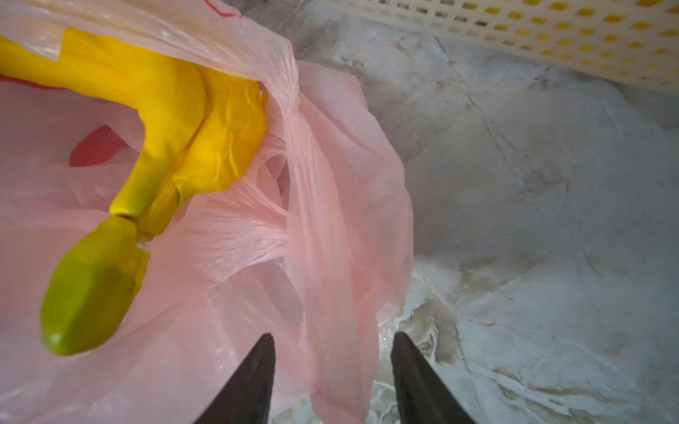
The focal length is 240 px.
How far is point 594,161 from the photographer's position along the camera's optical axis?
6.01 inches

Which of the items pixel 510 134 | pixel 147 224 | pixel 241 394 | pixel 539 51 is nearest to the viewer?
pixel 241 394

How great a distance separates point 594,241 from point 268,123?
0.220 metres

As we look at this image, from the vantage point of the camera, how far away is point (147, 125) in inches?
4.23

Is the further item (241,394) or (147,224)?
(147,224)

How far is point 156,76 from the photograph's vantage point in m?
0.105

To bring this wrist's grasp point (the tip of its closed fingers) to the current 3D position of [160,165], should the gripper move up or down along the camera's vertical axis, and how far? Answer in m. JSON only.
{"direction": "up", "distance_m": 0.069}

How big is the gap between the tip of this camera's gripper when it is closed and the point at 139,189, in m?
0.102

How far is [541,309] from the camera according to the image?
161 millimetres

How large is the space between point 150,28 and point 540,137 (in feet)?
0.729

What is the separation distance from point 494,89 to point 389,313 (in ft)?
0.507

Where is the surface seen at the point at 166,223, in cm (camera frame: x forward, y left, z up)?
(11.0, 7.8, -0.5)

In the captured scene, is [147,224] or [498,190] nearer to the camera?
[147,224]

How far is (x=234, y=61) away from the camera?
111 millimetres

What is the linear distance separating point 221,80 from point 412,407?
152 mm

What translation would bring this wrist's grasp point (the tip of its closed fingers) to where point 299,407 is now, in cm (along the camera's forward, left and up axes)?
(9.2, 2.8, -9.4)

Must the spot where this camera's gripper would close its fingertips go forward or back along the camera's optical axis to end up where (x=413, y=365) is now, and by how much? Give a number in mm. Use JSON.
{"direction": "back", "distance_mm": 21}

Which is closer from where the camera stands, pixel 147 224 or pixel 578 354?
pixel 147 224

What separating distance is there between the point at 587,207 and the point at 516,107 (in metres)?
0.076

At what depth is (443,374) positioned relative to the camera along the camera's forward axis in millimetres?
171

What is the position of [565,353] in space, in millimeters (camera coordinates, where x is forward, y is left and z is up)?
(160, -156, -90)

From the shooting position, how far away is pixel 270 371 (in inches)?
3.44

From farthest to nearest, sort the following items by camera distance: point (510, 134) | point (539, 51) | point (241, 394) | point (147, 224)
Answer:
point (510, 134) → point (539, 51) → point (147, 224) → point (241, 394)

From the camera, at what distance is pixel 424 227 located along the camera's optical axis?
16.8 cm

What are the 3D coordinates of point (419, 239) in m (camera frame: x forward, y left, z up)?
(0.169, -0.061, -0.019)

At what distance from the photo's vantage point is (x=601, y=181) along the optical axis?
0.501 ft

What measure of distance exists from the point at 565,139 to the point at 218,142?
21.1cm
